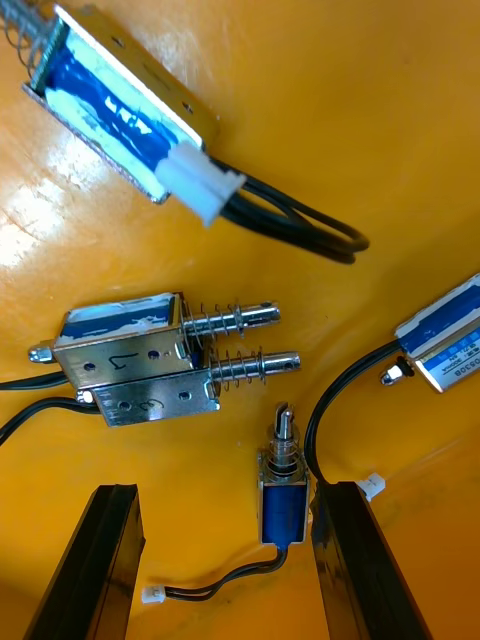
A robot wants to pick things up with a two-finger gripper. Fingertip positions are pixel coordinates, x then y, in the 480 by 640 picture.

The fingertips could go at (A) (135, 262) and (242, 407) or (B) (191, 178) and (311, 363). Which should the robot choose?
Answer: A

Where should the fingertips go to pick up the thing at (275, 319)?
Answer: [[158, 254], [210, 419]]

